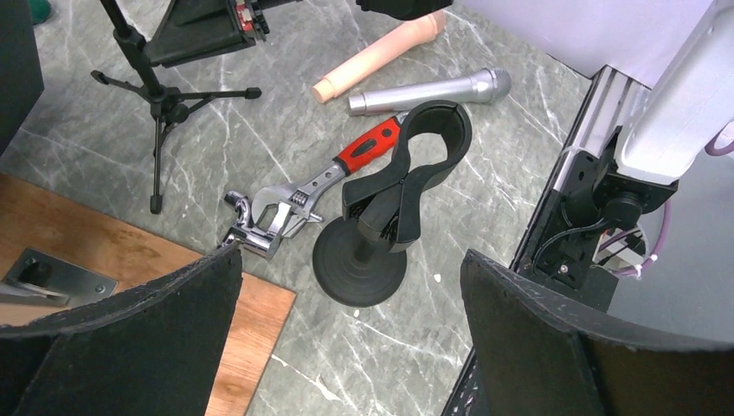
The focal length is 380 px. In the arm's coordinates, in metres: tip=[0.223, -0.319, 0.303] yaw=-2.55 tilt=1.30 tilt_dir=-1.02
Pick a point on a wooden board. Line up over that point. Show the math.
Wooden board: at (49, 224)
Where the gripper would land: (319, 328)
Offset right in the picture ~ -0.290 m
Offset up in the picture ~ 0.094 m
Picture right, in the arm's axes = (cos(yaw), sin(yaw)) = (cos(-2.55), sin(-2.55)) = (-0.830, -0.558)
Picture up, in the arm's axes = (-sin(yaw), cos(yaw)) = (0.558, -0.830)
Move = offset right * picture right + offset up * picture up = -0.290 * (-0.830, -0.558) + 0.094 * (0.558, -0.830) = (0.293, 0.084) m
Target = tip + move = (0.223, -0.319) + (0.293, 0.084) = (0.516, -0.235) m
Length of the move = sqrt(0.293**2 + 0.084**2) = 0.305 m
Lined up before moving (within 0.02 m)? 0.305 >= 0.02, so no
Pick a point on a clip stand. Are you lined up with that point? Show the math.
Clip stand: at (376, 218)
Where the gripper would land: (319, 328)
Offset right in the picture ~ 0.020 m
Offset up in the picture ~ 0.039 m
Picture right, in the arm's axes = (cos(yaw), sin(yaw)) = (cos(-2.55), sin(-2.55)) = (-0.830, -0.558)
Picture up, in the arm's axes = (-sin(yaw), cos(yaw)) = (0.558, -0.830)
Move = offset right * picture right + offset up * picture up = 0.020 * (-0.830, -0.558) + 0.039 * (0.558, -0.830) = (0.005, -0.044) m
Target = tip + move = (0.223, -0.319) + (0.005, -0.044) = (0.228, -0.363) m
Length of the move = sqrt(0.005**2 + (-0.044)**2) = 0.044 m
Lined up (within 0.02 m)? 0.044 >= 0.02, so no
